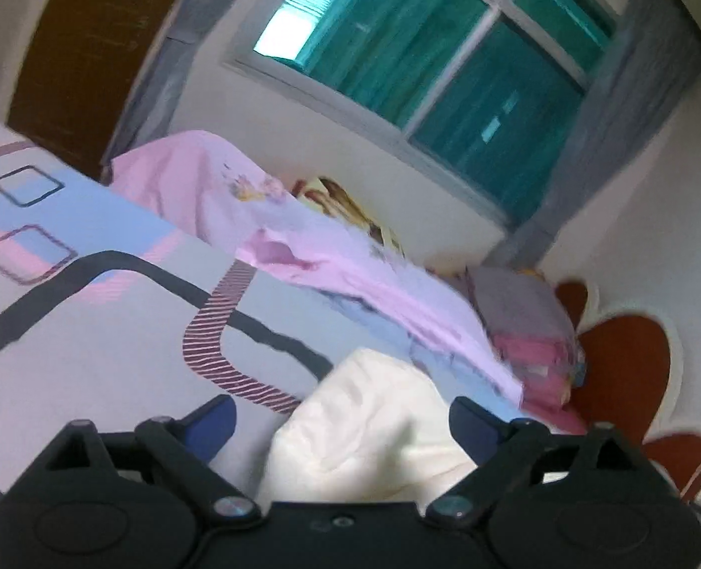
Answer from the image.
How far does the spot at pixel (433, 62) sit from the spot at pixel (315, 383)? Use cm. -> The distance is about 159.1 cm.
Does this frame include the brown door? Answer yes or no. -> yes
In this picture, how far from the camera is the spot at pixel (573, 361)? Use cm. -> It's roughly 125.3 cm from the lens.
